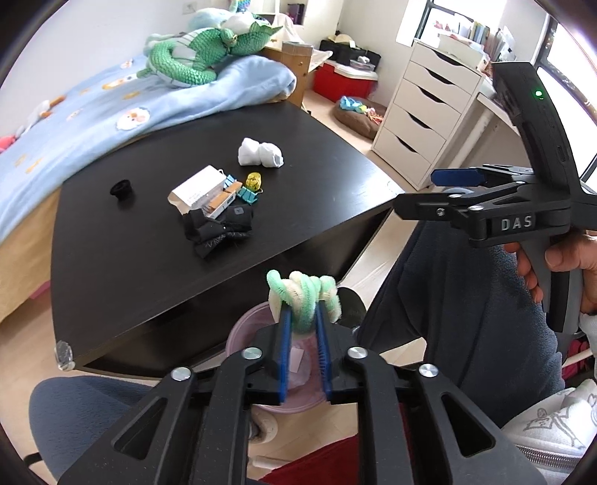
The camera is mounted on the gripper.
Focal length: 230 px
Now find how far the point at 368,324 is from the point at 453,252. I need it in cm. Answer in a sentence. The straight-line distance between the point at 453,252 and the point at 368,324 is 21.0 cm.
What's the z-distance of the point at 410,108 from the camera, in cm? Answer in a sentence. The camera sees the point at 410,108 at a depth of 80.6 cm.
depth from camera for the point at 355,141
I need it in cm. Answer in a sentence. From where the picture was taken, the point at 355,141 is about 115.1 cm away.
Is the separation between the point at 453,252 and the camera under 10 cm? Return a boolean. False
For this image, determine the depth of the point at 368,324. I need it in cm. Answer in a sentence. Looking through the camera, the point at 368,324 is about 36.2 cm away.
